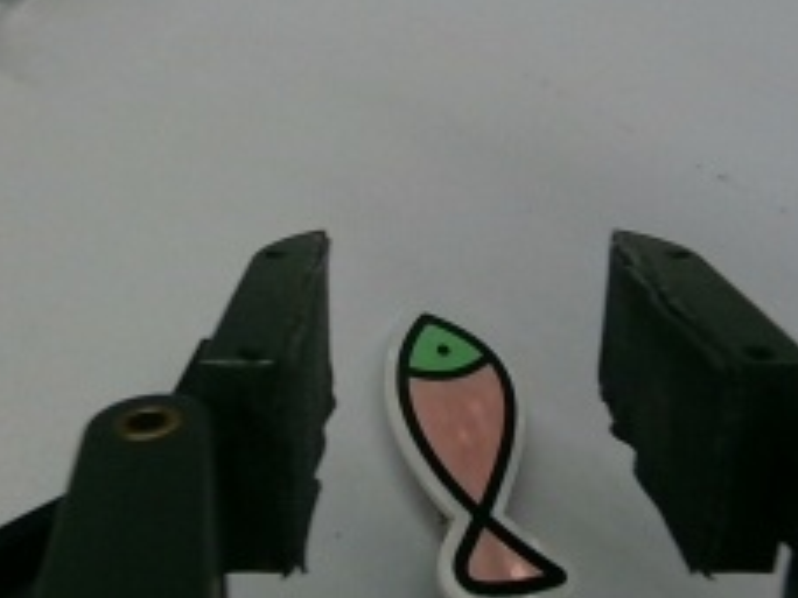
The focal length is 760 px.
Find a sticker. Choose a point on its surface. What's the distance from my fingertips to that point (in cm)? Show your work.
Where the fingertips would meet: pixel (461, 285), depth ≈ 11.2 cm
Sticker: pixel (449, 393), depth ≈ 13.1 cm
Forward = object depth - fingertip depth = 13.1 - 11.2 = 1.9 cm
Right of the fingertips ≈ 0.0 cm
Down from the fingertips ≈ 2.0 cm
Distance = sqrt(forward^2 + right^2 + down^2) = sqrt(1.9^2 + 0.0^2 + 2.0^2) = 2.8 cm
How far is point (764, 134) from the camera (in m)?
0.181
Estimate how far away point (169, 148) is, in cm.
17.0
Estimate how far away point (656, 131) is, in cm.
18.0
